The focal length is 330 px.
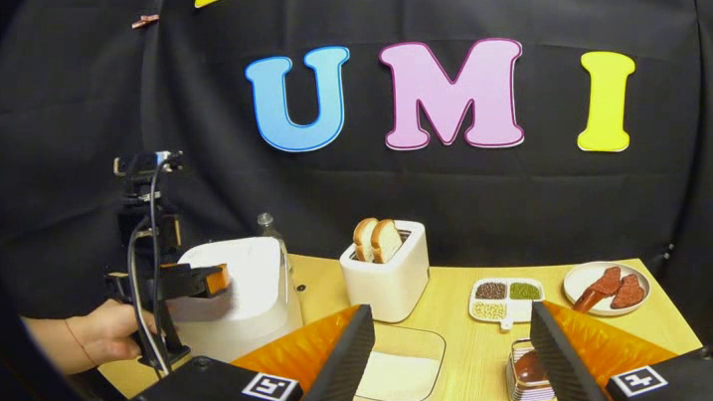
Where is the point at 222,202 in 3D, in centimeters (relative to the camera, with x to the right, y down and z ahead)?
(-46.4, 1.9, 102.6)

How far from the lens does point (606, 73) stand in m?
0.541

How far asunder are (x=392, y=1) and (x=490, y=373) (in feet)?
3.098

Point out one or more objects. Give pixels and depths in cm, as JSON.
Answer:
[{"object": "chopstick holder", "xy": [528, 377], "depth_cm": 30.2}]

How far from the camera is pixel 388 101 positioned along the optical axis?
30.40 inches

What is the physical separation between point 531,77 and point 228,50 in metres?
0.885

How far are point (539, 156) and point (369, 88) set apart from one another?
477mm

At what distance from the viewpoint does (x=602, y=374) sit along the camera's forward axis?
65 mm

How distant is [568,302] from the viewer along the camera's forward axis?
0.500 m

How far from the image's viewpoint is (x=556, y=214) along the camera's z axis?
2.319 feet

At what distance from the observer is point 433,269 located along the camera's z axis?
762 mm

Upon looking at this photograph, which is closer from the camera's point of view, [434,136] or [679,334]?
[679,334]

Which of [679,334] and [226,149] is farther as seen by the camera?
[226,149]

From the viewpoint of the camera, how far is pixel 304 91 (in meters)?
0.840

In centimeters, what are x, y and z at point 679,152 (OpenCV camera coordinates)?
(85.4, -12.2, 52.0)

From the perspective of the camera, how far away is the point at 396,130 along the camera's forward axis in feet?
2.583

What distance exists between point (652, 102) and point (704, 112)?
0.663ft
